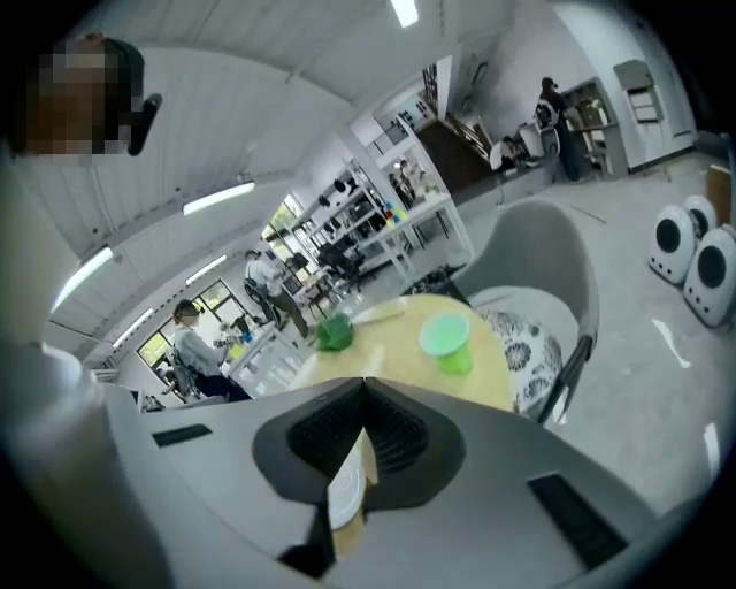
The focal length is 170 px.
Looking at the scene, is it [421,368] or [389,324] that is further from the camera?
[389,324]

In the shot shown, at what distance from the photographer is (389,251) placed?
5.897ft

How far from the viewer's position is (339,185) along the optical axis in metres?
2.580

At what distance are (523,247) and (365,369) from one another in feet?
1.893

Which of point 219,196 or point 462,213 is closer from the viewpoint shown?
point 219,196

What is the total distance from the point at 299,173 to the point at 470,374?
167.74 inches

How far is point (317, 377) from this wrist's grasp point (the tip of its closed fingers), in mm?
425

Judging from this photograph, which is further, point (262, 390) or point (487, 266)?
point (262, 390)

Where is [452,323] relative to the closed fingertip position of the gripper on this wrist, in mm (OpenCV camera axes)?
(130, -7, 122)

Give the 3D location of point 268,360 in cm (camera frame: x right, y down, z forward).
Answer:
(-88.6, 63.1, 139.3)

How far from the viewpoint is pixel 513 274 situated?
1.551 feet

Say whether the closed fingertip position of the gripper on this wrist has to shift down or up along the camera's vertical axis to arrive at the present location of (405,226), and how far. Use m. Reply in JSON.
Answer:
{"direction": "up", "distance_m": 0.673}

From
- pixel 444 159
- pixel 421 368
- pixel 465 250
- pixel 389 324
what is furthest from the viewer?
pixel 444 159

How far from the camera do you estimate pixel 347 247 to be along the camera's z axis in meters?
3.301

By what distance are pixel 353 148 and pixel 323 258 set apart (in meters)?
2.058

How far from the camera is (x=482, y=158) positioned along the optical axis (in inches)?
136.92

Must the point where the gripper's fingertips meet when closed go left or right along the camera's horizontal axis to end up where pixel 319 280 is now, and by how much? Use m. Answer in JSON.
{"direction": "left", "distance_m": 0.841}

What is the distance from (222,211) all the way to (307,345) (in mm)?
3030

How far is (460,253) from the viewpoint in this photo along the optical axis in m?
2.028

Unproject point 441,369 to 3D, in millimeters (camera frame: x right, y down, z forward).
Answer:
(126, 132, 263)

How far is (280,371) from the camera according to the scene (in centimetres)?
220.9

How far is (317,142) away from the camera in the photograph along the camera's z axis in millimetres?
2651

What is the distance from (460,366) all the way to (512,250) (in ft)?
1.531

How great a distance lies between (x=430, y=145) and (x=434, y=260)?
4.690 metres

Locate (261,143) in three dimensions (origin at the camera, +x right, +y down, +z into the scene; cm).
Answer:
(-153.6, -218.4, 184.8)

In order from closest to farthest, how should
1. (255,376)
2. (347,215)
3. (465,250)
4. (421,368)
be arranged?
1. (421,368)
2. (255,376)
3. (465,250)
4. (347,215)

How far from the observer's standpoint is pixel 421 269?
236.0cm
